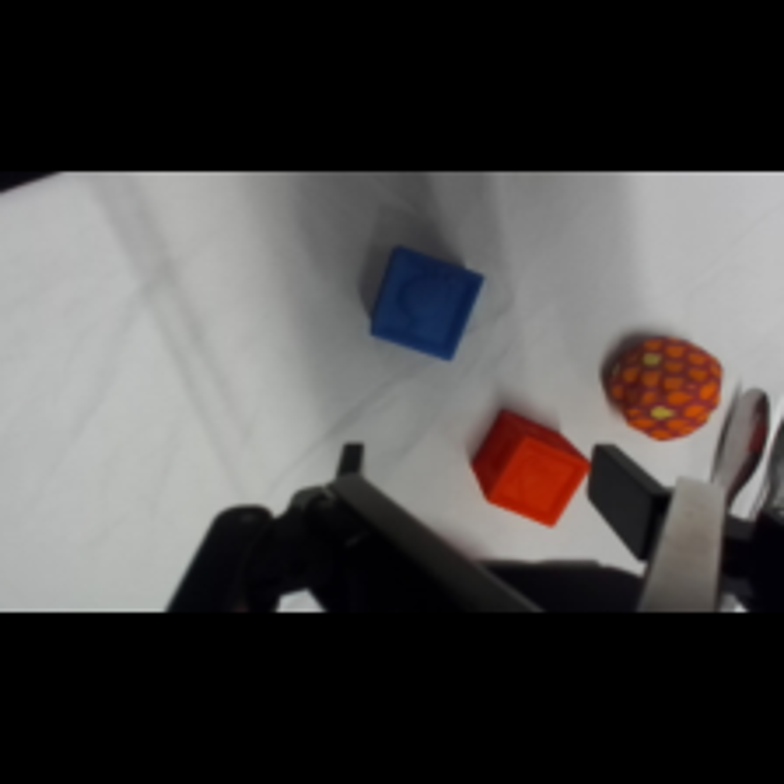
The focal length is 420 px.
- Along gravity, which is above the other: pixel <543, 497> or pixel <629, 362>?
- pixel <543, 497>
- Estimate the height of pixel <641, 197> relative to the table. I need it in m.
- 0.000m
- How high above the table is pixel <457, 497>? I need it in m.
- 0.000m
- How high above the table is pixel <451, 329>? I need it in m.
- 0.048m
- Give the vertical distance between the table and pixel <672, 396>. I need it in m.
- 0.049m
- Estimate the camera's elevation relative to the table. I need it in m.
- 0.313m
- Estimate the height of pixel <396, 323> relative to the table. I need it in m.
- 0.048m
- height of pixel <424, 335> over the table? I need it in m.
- 0.048m
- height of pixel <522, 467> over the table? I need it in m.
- 0.049m
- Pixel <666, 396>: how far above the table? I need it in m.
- 0.047m
